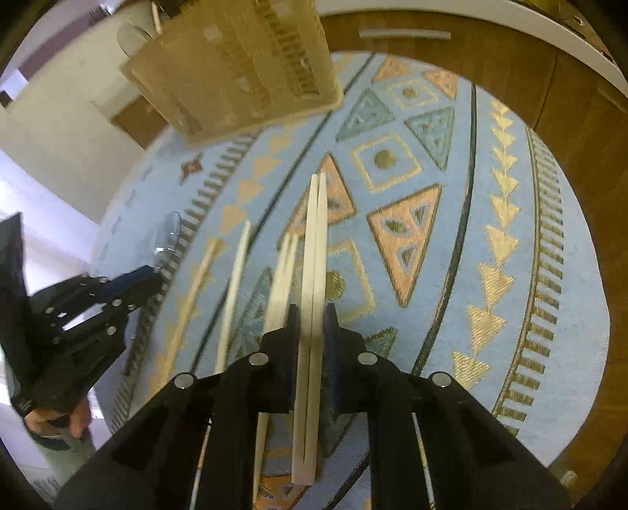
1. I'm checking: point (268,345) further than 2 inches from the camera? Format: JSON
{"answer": true}
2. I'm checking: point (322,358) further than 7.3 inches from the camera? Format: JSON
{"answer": false}
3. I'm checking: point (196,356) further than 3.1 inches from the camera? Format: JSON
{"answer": true}
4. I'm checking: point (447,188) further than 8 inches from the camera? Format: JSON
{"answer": false}
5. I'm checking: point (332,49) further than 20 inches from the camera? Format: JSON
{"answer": false}
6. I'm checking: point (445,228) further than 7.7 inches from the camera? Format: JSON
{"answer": false}
